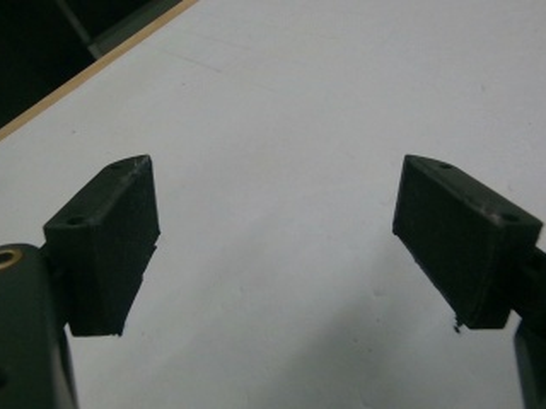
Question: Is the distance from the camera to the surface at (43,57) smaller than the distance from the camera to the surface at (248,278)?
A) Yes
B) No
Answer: B)

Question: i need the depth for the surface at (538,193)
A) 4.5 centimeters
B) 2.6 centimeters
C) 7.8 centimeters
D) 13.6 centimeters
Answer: D)

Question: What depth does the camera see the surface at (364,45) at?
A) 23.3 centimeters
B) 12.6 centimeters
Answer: A)

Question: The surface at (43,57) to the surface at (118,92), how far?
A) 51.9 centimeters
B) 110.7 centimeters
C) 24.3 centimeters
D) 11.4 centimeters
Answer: B)

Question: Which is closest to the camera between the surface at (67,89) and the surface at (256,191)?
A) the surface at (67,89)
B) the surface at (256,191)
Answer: B)

